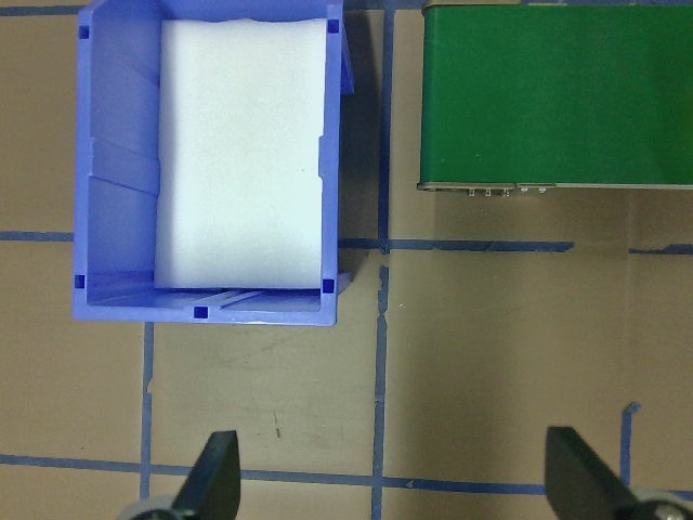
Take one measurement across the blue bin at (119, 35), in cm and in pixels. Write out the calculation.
Actual size ≈ 20.0 cm
Edges: (77, 157), (336, 163)
Size in pixels = √((336 − 77)² + (163 − 157)²) = 259 px
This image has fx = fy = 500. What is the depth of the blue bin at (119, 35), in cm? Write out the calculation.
Depth = focal length × actual size ÷ size in pixels = 500 × 20.0 ÷ 259 = 38.6 cm
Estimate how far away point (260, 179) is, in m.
0.471
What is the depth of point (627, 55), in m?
0.415
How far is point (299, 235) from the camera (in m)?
0.468
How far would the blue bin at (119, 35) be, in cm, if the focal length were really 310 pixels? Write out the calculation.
Depth = focal length × actual size ÷ size in pixels = 310 × 20.0 ÷ 259 = 23.9 cm
